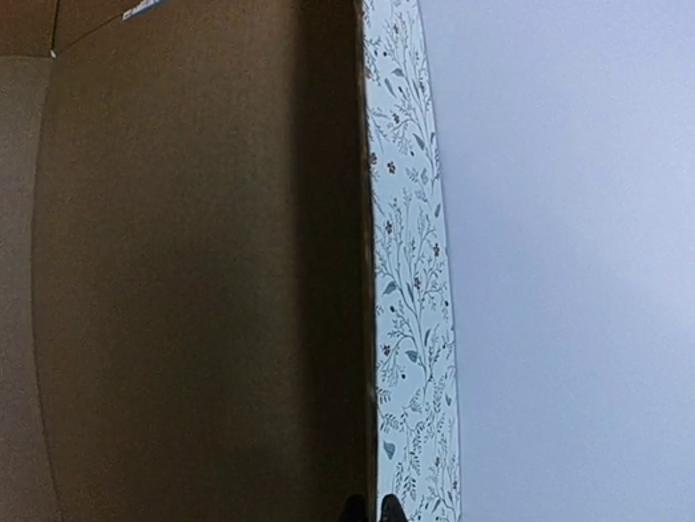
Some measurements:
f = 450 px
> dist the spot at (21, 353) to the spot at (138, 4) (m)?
0.179 meters.
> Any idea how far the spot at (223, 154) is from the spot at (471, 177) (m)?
0.527 meters.
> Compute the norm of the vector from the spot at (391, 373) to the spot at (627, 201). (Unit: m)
0.369 meters.
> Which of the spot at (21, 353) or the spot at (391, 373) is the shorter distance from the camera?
The spot at (21, 353).
